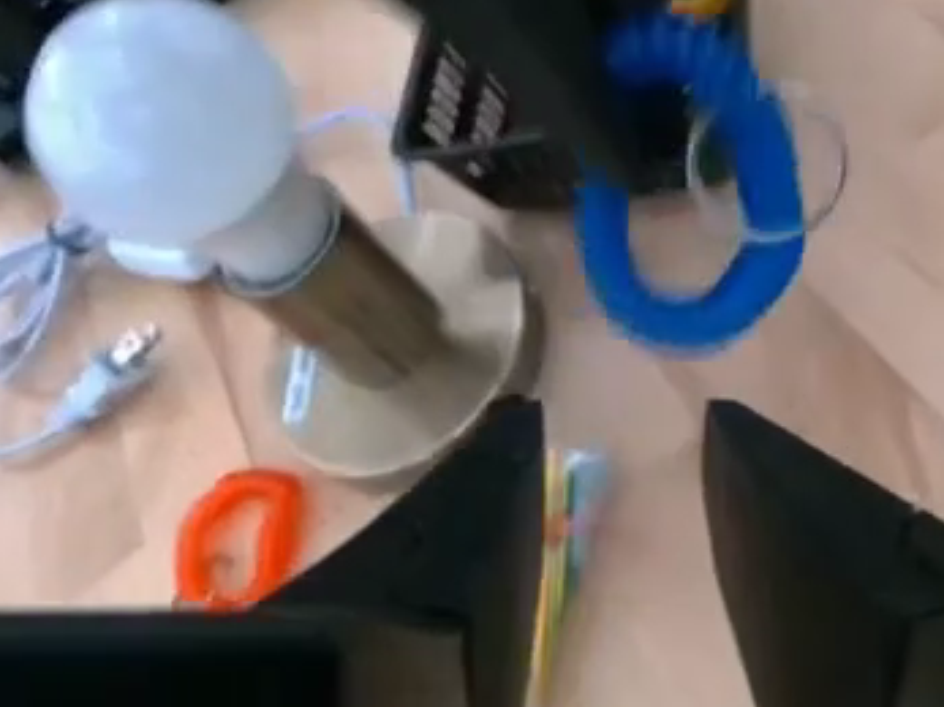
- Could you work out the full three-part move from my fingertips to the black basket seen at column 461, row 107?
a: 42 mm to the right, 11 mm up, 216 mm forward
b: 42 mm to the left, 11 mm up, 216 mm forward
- b: 42 mm to the left, 11 mm up, 216 mm forward
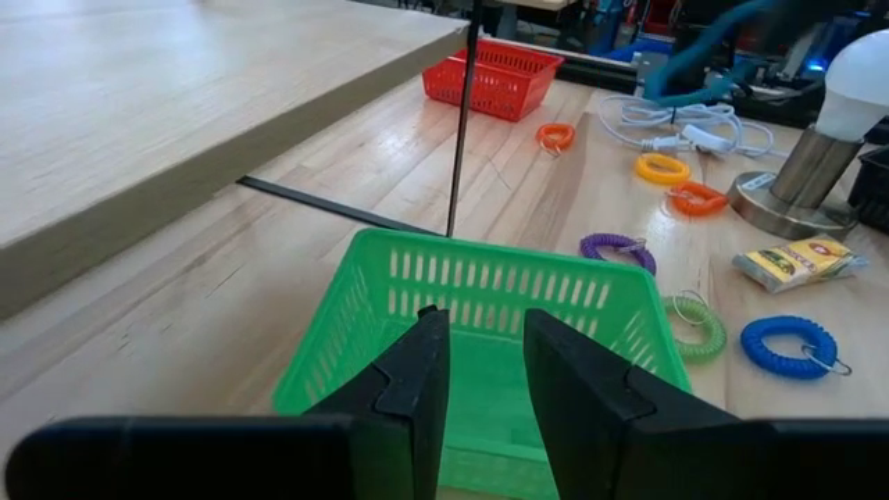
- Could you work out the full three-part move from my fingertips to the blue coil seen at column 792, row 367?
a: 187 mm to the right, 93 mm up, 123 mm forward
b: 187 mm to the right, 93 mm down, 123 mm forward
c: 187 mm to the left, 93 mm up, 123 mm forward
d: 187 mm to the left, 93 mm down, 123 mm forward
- b: 187 mm to the right, 93 mm down, 123 mm forward
